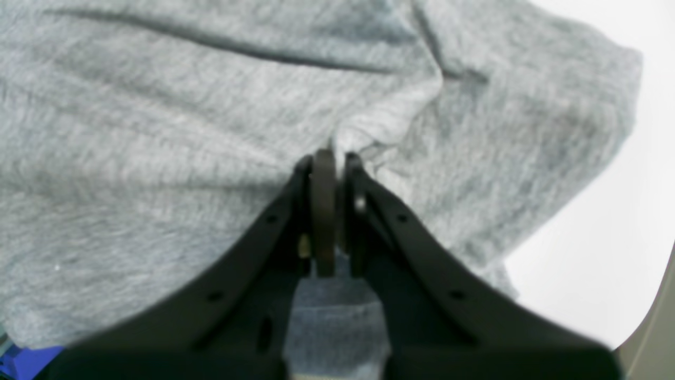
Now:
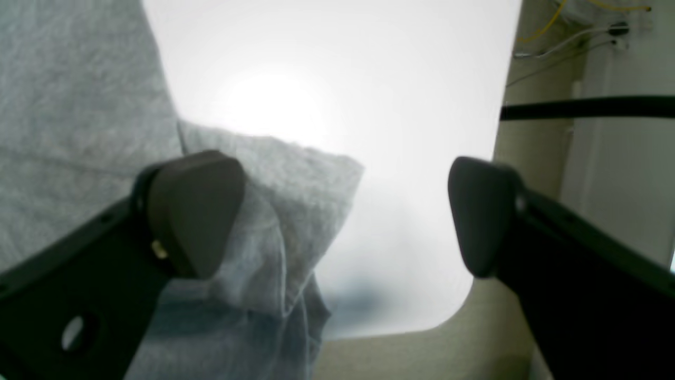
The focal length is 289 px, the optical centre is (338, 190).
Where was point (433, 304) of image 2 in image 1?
[628, 323]
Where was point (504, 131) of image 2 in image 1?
hidden
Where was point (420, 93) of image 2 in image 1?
out of view
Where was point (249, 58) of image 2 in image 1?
out of view
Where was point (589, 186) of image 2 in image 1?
out of view
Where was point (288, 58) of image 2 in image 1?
out of view
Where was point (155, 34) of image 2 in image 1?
out of view
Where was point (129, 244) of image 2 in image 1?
on the gripper
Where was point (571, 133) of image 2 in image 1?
out of view
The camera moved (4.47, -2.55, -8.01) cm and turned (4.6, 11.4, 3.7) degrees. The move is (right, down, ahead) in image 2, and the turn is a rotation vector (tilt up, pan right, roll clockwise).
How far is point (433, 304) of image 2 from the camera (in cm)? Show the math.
Same point in image 1: (628, 323)
Lens distortion: small
Without the rotation = (628, 323) rotated by (-4.6, -11.4, -3.7) degrees = (545, 313)
Shift in x = 545 − 433 = 112 px
Pixels from centre = 545 − 338 = 207 px
Depth = (focal length × move right − pixels from centre × move ahead) ÷ shift = (289 × 4.47 − 207 × (-8.01)) ÷ 112 = (1291.83 − (-1658.07)) ÷ 112 = 2949.9 ÷ 112 = 26.3 cm
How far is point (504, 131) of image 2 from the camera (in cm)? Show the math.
Same point in image 1: hidden, so can't triangulate
Depth by eye ≈ 120.5 cm
